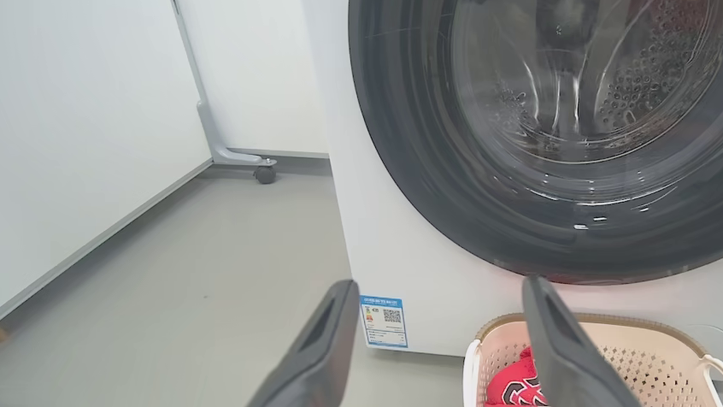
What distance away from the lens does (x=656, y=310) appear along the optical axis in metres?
0.45

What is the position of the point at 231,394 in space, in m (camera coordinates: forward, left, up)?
(0.634, 0.184, -0.275)

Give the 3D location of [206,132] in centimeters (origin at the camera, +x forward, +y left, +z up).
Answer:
(118.1, 39.4, 18.2)

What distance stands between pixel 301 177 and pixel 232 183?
0.19 metres

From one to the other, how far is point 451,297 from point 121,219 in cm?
76.9

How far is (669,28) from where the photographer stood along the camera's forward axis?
34.4 centimetres

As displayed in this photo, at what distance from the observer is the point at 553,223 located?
416mm

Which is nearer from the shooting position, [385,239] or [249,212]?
[385,239]

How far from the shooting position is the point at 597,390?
0.214 feet

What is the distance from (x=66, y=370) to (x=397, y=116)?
0.68m

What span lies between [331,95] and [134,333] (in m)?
0.58

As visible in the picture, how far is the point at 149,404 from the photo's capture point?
0.64 m

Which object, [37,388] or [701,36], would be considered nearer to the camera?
[701,36]

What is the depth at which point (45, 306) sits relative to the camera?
2.910 feet

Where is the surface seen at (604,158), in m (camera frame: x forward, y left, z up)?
(0.418, -0.258, 0.048)

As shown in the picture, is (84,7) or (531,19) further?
(84,7)

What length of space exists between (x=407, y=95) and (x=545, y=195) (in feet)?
0.58

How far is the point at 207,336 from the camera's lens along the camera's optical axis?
2.447 ft

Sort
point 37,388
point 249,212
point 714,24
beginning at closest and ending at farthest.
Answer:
point 714,24
point 37,388
point 249,212

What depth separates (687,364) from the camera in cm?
41.8

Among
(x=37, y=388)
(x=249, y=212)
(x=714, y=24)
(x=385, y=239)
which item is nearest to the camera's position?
(x=714, y=24)

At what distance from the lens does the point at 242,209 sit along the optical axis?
3.696 feet

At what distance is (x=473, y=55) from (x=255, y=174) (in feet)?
3.00
